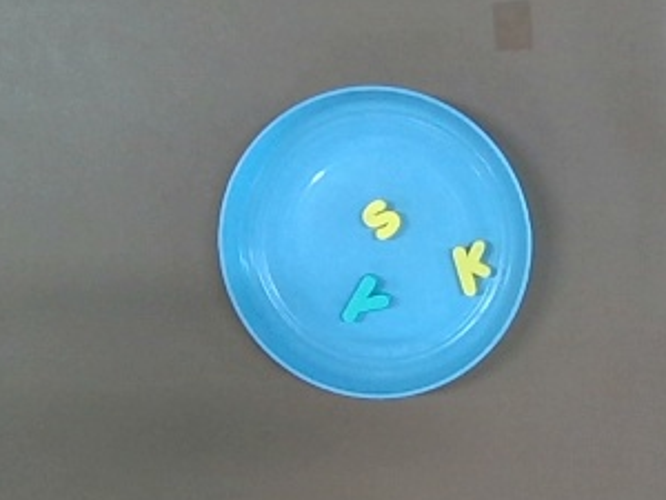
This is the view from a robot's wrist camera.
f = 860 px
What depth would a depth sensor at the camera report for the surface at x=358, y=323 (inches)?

22.5 inches.

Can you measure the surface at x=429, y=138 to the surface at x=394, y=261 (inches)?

3.2 inches.

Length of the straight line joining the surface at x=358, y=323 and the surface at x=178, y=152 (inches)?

6.4 inches.

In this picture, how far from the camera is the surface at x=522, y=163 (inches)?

21.4 inches.

